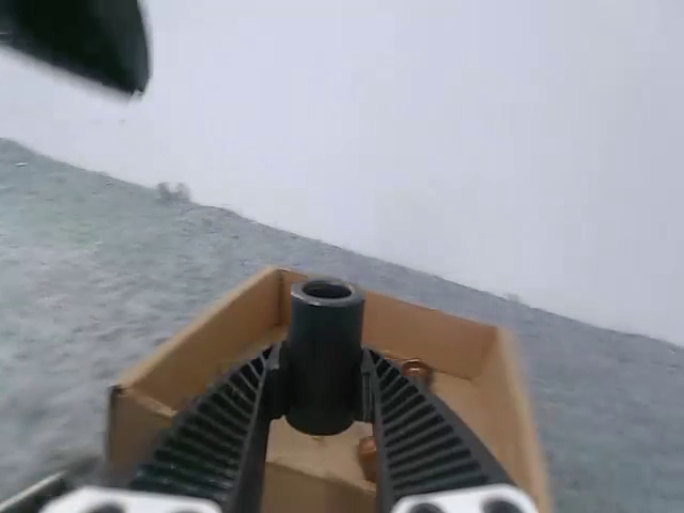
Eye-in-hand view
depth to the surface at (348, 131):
16.1 inches
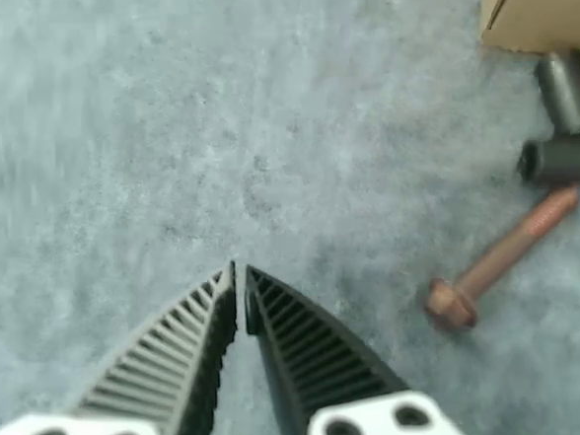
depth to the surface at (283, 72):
7.2 inches
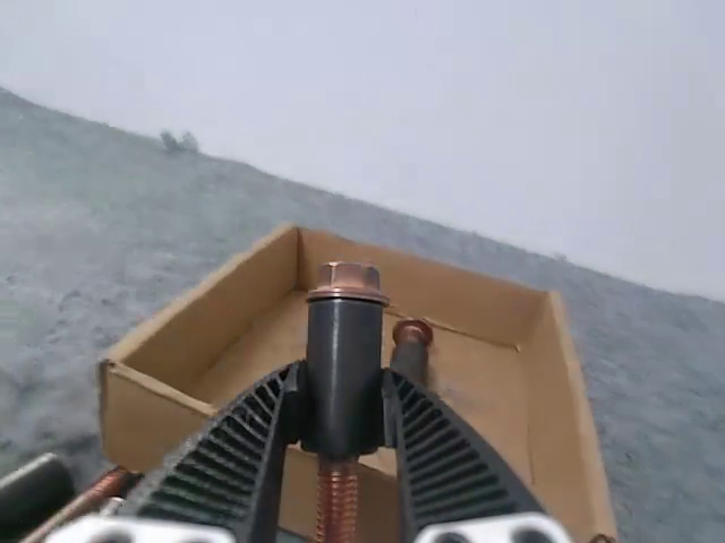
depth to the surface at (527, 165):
14.4 inches
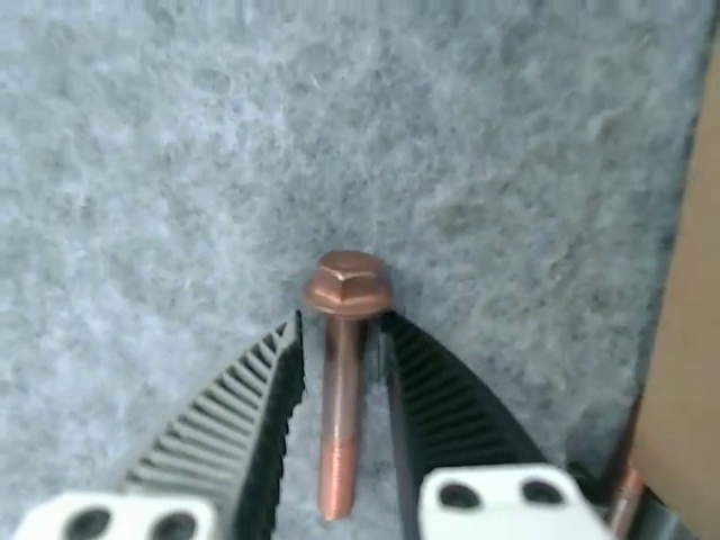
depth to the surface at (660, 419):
4.9 inches
